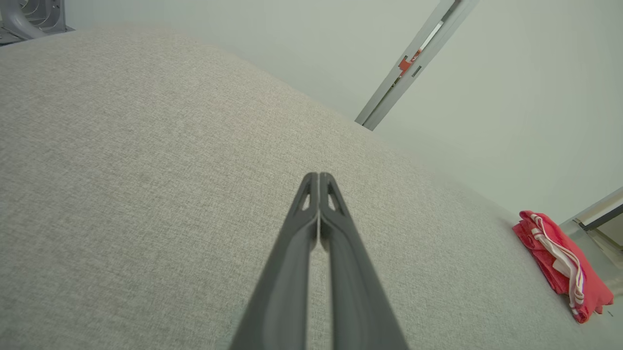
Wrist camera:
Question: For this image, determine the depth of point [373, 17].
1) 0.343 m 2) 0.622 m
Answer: 2) 0.622 m

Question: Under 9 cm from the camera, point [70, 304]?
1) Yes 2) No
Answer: 2) No

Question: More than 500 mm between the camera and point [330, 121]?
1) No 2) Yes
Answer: 1) No

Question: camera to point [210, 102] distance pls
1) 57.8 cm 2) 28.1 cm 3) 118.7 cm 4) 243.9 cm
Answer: 2) 28.1 cm

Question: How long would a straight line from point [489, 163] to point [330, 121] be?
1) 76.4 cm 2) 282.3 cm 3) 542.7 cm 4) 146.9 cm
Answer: 1) 76.4 cm

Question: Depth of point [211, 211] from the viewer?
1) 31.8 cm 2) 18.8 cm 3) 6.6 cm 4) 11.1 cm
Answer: 2) 18.8 cm

